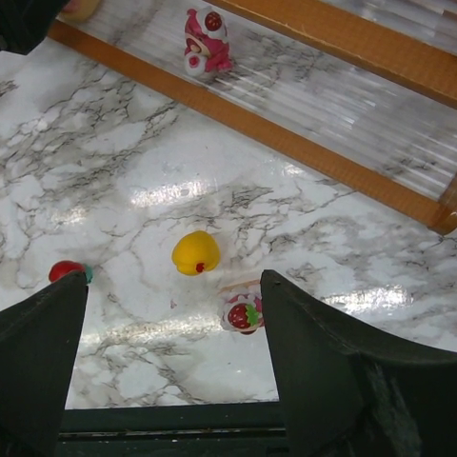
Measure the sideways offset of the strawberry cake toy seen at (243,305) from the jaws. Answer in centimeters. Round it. About 5cm to the right.
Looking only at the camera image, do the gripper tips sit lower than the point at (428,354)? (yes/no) No.
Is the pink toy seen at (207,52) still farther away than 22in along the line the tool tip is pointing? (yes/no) no
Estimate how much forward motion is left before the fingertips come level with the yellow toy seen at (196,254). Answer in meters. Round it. About 0.11m along the axis.
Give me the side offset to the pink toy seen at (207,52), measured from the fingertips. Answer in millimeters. Best guess: 25mm to the right.
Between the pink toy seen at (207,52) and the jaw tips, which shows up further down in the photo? The jaw tips are further down in the photo.
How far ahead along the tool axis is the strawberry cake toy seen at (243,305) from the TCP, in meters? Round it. 0.07m or so.
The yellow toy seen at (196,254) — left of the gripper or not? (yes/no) no
